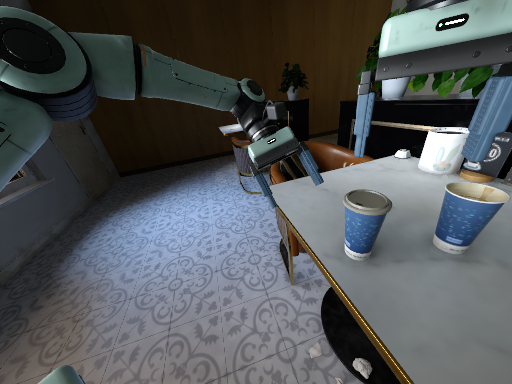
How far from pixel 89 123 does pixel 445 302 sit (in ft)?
15.31

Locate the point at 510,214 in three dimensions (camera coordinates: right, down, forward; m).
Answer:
(0.728, 0.064, 0.516)

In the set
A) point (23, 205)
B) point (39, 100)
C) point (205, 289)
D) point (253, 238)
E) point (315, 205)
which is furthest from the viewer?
point (23, 205)

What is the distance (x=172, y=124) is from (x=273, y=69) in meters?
2.35

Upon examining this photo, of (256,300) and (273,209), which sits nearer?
(256,300)

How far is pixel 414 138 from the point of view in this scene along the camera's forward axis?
36.82 inches

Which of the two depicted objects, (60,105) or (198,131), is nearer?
(60,105)

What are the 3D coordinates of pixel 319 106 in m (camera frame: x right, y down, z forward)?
(1.512, -2.036, 4.297)

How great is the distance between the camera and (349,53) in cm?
397.0

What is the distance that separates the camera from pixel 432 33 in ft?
0.50

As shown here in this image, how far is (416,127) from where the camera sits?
0.91 meters

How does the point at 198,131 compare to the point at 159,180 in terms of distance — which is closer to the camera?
the point at 159,180

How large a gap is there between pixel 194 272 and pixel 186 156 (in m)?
3.11

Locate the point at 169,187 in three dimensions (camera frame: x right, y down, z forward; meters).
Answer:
(-1.422, -0.074, 2.966)

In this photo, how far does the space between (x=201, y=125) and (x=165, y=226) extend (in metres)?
2.53

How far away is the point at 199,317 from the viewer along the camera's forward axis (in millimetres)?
1101

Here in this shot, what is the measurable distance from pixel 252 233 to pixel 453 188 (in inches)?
56.59

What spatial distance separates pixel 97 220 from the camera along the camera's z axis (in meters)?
2.31

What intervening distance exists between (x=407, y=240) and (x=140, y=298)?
1.57 metres

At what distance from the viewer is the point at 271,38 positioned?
11.392 ft

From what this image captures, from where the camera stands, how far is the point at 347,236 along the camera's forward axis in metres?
0.44

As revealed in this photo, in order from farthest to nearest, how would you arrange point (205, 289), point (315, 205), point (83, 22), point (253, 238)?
point (83, 22) > point (253, 238) > point (205, 289) > point (315, 205)

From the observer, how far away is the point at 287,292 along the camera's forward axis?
116.7 centimetres
